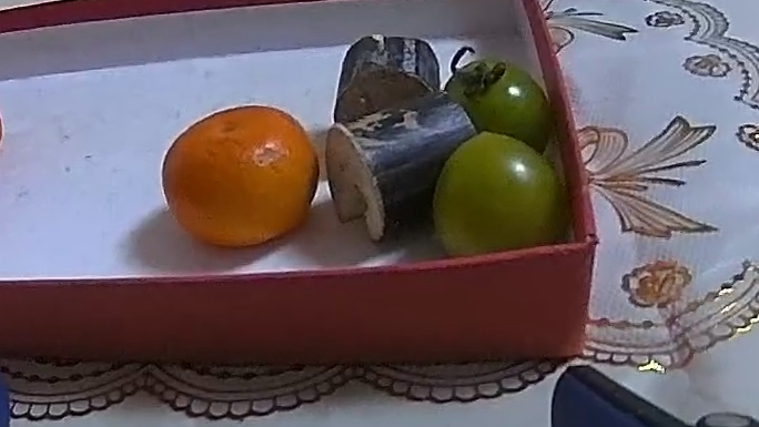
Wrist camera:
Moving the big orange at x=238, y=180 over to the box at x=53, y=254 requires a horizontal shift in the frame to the left.
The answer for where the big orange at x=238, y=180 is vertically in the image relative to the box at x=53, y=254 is up.
